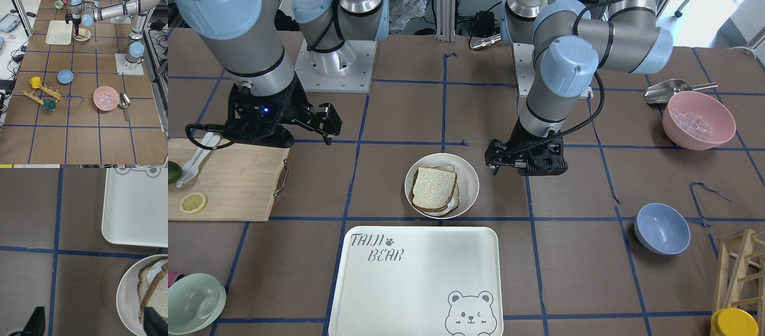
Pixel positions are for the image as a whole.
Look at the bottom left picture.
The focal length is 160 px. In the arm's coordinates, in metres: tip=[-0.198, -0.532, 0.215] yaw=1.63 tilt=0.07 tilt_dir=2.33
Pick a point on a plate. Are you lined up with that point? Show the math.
Plate: pixel (127, 298)
Spot straight below the gripper: (81, 271)
Error right in the picture ≈ 0.105 m
Error up in the picture ≈ -0.066 m
Picture right, in the arm's axes = (cos(yaw), sin(yaw)) = (cos(1.63), sin(1.63)) = (-0.059, 0.998)
Picture up, in the arm's axes = (-sin(yaw), cos(yaw)) = (-0.998, -0.059)
Move = error right × picture right + error up × picture up = 0.105 × (-0.059, 0.998) + (-0.066) × (-0.998, -0.059) = (0.060, 0.109) m
Goal = tip + move = (-0.198, -0.532) + (0.060, 0.109) = (-0.138, -0.423) m
Distance to move = √(0.060² + 0.109²) = 0.124 m
Lined up (within 0.02 m)? 0.124 ≥ 0.02, so no
